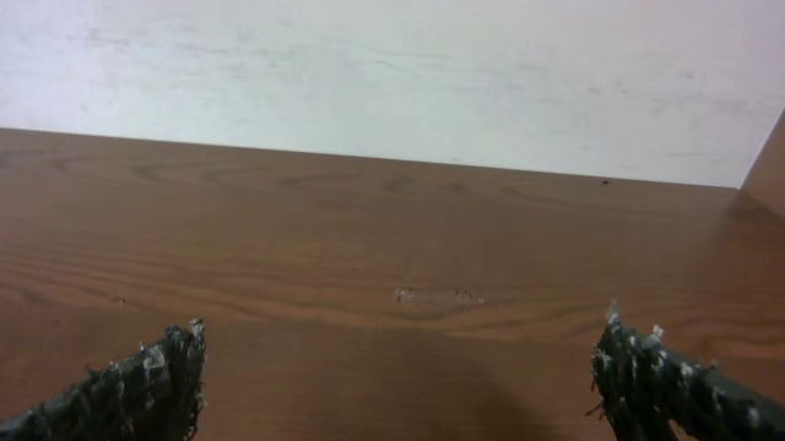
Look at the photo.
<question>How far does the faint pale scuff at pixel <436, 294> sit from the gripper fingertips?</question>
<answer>274 millimetres</answer>
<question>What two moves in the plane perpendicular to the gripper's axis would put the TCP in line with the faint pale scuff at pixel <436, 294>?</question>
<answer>right 42 millimetres / down 143 millimetres</answer>
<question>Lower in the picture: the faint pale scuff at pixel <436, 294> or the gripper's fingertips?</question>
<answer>the gripper's fingertips</answer>
